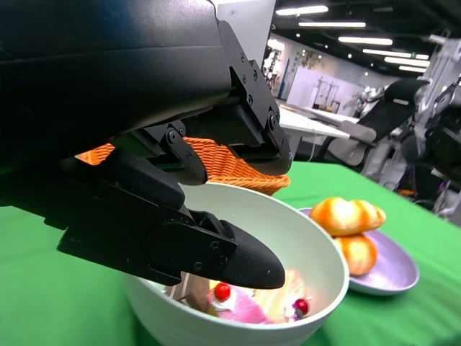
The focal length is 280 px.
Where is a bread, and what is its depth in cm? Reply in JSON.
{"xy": [341, 218], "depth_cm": 38.5}
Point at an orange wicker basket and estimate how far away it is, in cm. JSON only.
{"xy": [225, 169], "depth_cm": 56.3}
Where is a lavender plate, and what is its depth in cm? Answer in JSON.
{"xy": [394, 274], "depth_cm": 41.6}
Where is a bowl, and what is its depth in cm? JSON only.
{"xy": [303, 246], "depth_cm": 31.1}
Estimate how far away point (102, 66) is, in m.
0.06
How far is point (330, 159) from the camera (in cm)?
190.3
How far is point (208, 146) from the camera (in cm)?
54.5
